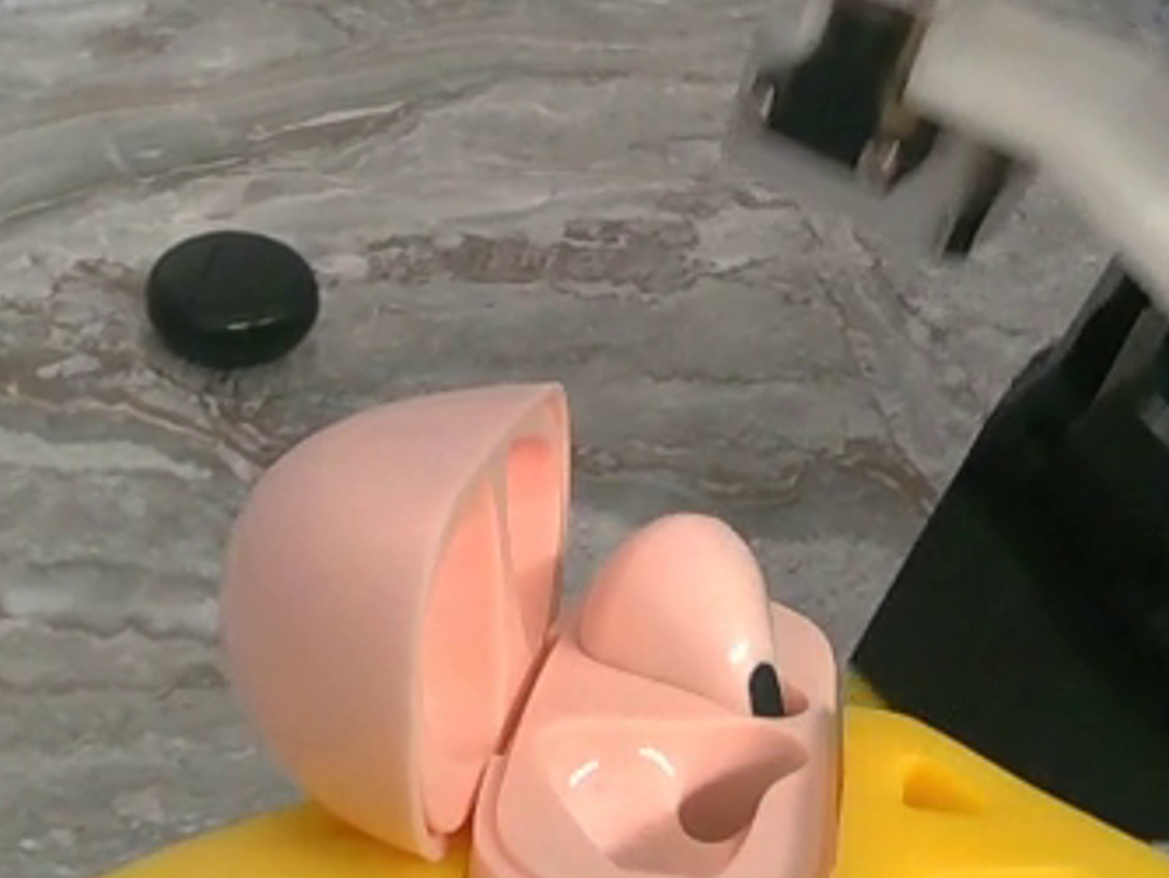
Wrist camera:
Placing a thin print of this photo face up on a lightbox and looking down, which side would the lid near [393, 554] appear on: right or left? left
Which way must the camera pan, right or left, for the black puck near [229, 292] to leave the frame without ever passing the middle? right
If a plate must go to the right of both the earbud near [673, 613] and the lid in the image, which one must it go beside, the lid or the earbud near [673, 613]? the earbud
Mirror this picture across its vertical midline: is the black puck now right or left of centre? right
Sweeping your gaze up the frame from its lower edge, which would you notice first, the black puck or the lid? the lid
